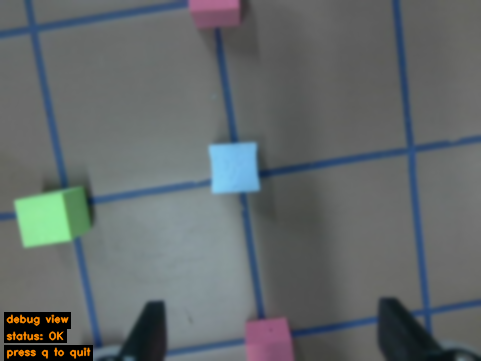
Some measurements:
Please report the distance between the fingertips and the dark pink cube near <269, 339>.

333 mm

